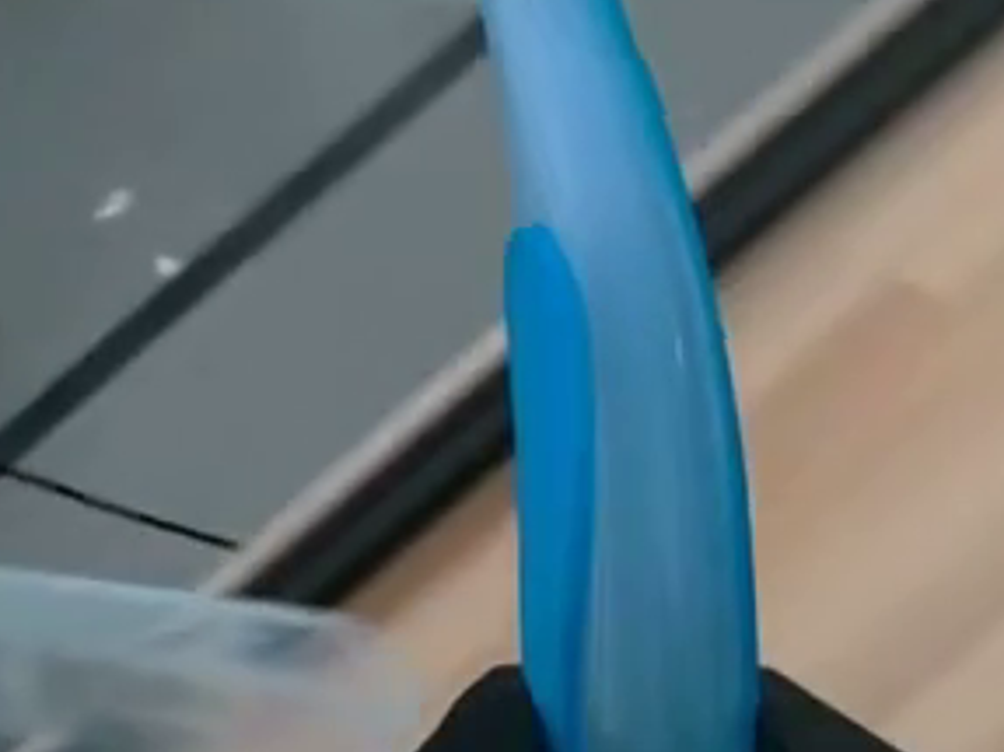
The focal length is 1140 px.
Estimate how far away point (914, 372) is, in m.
0.32
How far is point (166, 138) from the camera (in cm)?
168.4
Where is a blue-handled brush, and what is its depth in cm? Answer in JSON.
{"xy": [638, 610], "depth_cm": 9.0}
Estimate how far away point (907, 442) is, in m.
0.32
